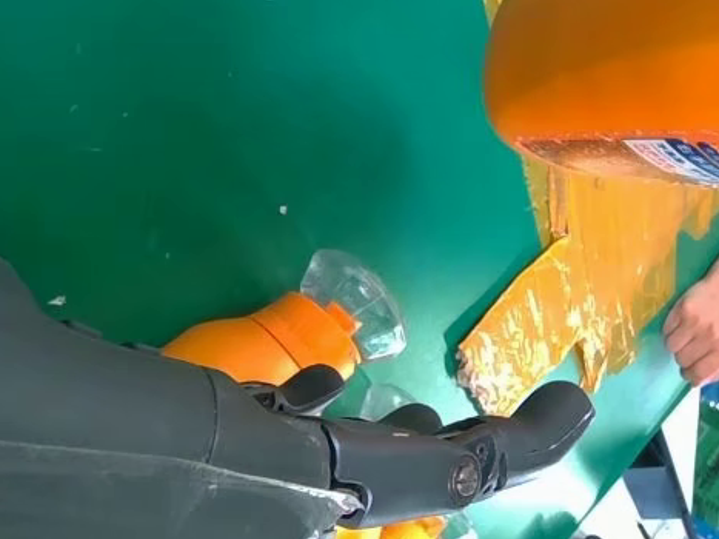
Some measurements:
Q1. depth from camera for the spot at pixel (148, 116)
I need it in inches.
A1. About 10.1 inches from the camera.

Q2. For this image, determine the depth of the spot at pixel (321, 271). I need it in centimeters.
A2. Close to 31.8 centimeters.

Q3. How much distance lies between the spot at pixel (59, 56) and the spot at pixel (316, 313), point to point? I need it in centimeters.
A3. They're about 14.0 centimeters apart.

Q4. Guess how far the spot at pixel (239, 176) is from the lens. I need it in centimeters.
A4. That's 29.2 centimeters.

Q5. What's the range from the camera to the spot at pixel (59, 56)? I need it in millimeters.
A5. Close to 230 millimeters.

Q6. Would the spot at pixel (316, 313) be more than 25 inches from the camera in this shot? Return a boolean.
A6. false

